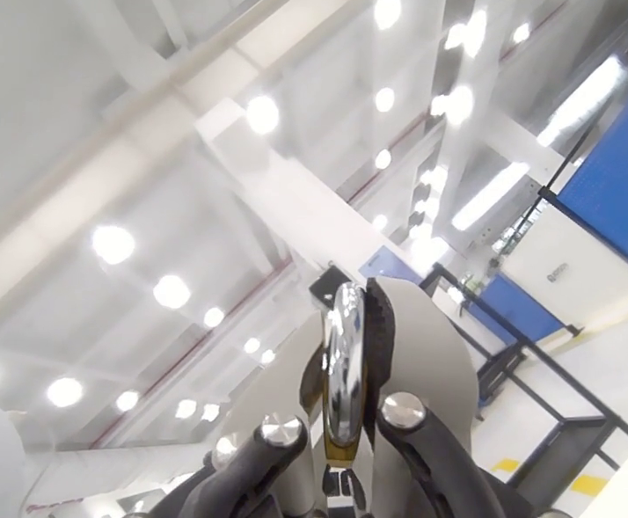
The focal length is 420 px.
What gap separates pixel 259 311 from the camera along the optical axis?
5.28m

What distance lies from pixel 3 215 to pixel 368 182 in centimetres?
344.8

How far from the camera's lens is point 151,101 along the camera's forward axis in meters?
3.05

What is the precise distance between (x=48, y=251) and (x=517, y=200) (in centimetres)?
510.0

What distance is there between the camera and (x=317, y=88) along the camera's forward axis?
3748 mm

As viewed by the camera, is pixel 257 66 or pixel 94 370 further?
pixel 94 370

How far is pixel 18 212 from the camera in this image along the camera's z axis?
9.342 ft

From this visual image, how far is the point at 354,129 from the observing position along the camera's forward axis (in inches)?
171.06

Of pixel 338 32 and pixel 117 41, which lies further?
pixel 338 32

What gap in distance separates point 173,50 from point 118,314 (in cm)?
220.6

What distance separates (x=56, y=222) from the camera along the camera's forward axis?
2.82 metres

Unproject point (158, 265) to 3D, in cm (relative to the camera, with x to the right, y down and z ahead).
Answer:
(-137.1, 5.7, 387.3)

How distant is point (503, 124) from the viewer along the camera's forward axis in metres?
5.30

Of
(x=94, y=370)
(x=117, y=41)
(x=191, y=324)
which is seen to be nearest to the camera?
(x=117, y=41)

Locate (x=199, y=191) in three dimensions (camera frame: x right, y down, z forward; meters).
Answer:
(-0.951, -0.556, 3.691)

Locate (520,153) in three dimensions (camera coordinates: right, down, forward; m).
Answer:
(2.530, -1.319, 5.141)

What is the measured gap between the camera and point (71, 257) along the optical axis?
322.9cm

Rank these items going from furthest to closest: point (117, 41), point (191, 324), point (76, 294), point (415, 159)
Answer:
point (415, 159), point (191, 324), point (76, 294), point (117, 41)

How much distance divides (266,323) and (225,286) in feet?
3.22

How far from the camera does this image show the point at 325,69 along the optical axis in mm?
3686

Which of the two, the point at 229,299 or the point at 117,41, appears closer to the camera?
the point at 117,41

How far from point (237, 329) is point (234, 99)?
9.579ft

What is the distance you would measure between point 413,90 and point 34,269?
3.77 m
